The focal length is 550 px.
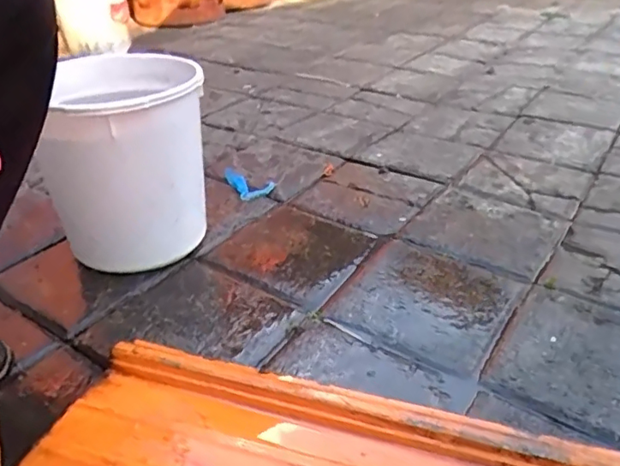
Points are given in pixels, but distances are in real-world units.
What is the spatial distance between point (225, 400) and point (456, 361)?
0.855 feet

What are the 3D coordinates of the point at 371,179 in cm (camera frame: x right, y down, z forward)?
(11.8, -10.3, 105.9)

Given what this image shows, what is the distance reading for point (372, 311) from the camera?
27.57 inches

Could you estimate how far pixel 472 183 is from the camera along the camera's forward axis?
1.032 m

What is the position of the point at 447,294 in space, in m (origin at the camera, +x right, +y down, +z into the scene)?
(0.183, 0.082, 0.732)

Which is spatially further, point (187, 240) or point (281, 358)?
point (187, 240)

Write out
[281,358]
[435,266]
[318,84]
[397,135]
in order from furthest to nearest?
[318,84] → [397,135] → [435,266] → [281,358]

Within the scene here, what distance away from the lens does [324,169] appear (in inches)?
42.80

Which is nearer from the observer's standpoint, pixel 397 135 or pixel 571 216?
pixel 571 216

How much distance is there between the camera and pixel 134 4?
244.5 cm

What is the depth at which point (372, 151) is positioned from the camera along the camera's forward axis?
113.3 cm

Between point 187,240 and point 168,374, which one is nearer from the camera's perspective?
point 168,374

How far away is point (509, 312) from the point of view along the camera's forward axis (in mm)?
692

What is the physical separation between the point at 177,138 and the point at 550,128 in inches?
36.48

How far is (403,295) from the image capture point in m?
0.730

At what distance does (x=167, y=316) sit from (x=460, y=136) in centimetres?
89.7

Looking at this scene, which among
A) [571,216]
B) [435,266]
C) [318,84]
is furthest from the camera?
[318,84]

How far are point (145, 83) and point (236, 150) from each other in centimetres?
40.7

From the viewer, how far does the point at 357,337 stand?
0.659m

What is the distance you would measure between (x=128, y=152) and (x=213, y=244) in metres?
0.235

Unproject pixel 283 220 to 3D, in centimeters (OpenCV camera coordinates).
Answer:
(-4.6, -2.1, 93.1)

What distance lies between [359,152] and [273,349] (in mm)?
582

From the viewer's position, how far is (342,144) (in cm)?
120.0
